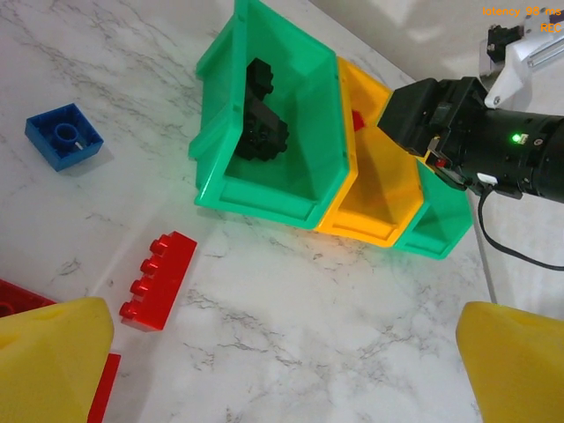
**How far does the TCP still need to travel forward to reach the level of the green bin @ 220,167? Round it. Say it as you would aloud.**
sixteen centimetres

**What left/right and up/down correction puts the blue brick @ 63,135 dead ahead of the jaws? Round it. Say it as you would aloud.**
left fifteen centimetres; up zero centimetres

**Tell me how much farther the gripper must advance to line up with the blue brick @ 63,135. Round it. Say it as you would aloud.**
fifteen centimetres

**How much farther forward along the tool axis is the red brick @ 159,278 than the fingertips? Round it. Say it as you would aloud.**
ten centimetres

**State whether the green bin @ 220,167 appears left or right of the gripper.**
left

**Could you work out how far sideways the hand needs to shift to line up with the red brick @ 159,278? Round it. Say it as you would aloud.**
left eight centimetres

